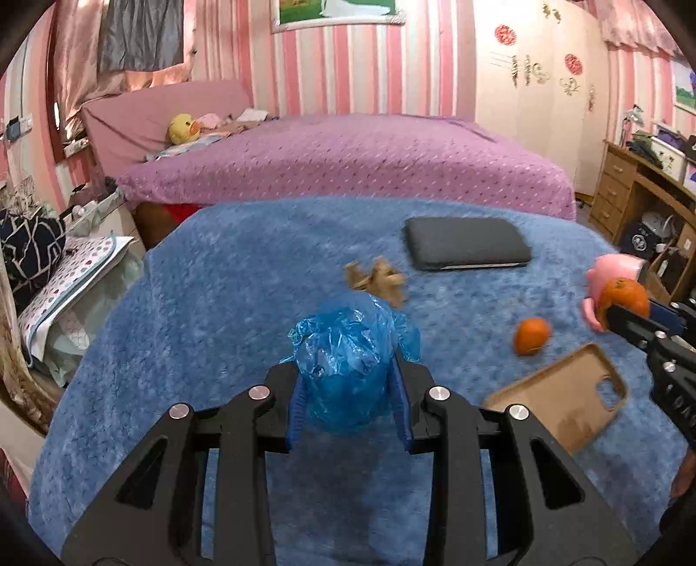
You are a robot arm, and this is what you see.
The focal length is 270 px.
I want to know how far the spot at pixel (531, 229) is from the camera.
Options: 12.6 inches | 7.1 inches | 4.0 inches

12.6 inches

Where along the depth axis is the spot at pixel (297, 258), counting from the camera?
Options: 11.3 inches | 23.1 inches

11.3 inches

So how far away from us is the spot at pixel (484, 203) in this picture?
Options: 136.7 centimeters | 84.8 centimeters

84.8 centimeters

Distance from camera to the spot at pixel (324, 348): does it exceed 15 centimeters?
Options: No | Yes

No

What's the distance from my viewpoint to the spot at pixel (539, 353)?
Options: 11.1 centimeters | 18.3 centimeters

18.3 centimeters

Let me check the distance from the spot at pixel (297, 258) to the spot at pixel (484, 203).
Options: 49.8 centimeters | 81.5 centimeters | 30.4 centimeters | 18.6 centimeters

81.5 centimeters

